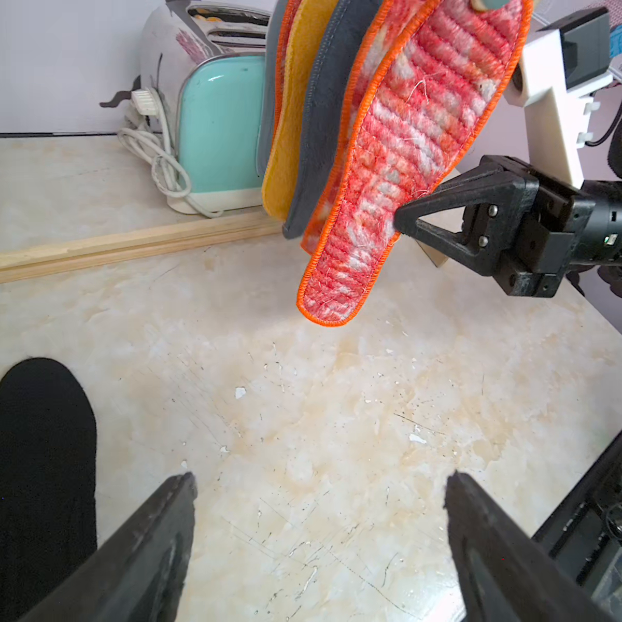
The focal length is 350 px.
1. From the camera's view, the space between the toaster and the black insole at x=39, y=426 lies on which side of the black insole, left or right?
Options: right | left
right
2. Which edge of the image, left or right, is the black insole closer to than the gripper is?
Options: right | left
left
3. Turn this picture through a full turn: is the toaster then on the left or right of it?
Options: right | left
left
